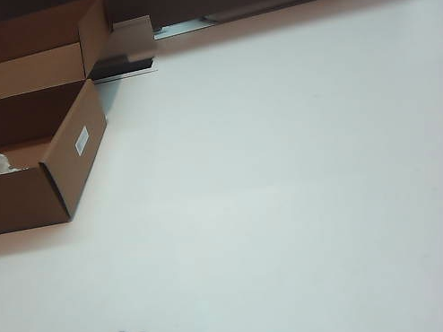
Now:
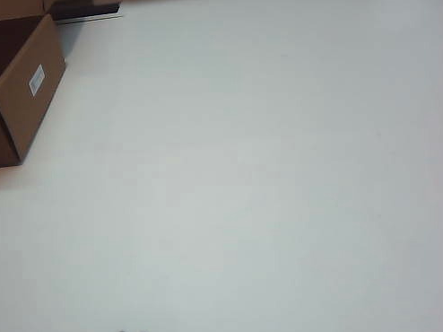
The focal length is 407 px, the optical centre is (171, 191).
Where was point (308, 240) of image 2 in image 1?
[355, 285]
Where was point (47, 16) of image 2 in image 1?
[89, 81]
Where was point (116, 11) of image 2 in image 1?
[150, 66]
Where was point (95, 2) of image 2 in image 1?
[130, 59]
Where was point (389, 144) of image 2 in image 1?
[430, 180]
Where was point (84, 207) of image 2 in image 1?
[132, 260]
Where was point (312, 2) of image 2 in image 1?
[339, 40]
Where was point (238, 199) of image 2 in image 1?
[281, 246]
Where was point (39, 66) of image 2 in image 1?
[84, 127]
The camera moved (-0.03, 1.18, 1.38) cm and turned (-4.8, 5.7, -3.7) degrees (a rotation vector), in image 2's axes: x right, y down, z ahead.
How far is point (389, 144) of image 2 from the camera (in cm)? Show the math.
Match in image 1: (430, 180)
Lens distortion: small
With the camera's turn undone = (430, 180) rotated by (4.8, -5.7, 3.7) degrees = (378, 162)
Shift in y = 162 - 144 = 18 px
Pixels from centre = 162 - 191 = -29 px
Depth = (focal length * move down - pixels from centre * move ahead) / shift = (407 * 1.18 - (-29) * 1.38) / 18 = (480.26 - (-40.02)) / 18 = 520.28 / 18 = 28.9 cm
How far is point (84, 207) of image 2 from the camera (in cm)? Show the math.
Match in image 1: (132, 260)
Lens distortion: small
With the camera's turn undone = (132, 260) rotated by (4.8, -5.7, 3.7) degrees = (88, 222)
Shift in y = 222 - 207 = 15 px
Pixels from centre = 222 - 191 = 31 px
Depth = (focal length * move down - pixels from centre * move ahead) / shift = (407 * 1.18 - 31 * 1.38) / 15 = (480.26 - 42.78) / 15 = 437.48 / 15 = 29.2 cm
